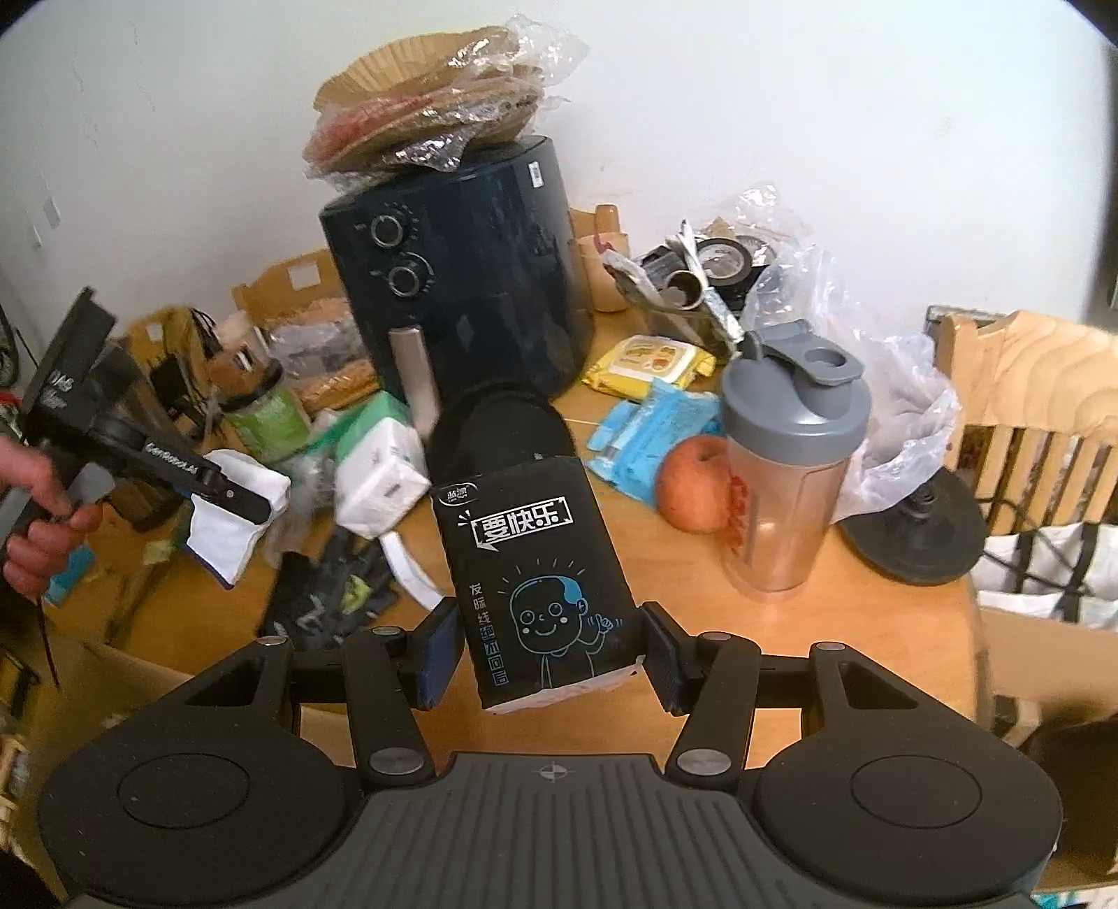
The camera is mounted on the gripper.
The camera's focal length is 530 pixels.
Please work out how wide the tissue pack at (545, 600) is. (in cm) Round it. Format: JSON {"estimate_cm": 4}
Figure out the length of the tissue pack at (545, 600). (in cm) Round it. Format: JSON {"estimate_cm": 6}
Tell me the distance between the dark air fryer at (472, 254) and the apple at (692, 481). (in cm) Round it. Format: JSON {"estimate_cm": 29}
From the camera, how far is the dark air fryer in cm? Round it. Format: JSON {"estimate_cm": 46}
